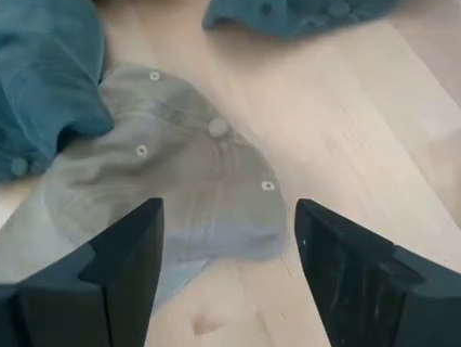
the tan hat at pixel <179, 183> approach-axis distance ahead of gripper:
12.8 cm
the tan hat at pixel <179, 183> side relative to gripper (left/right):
Left
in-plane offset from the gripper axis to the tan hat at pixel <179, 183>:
2.5 cm left / 4.4 cm down
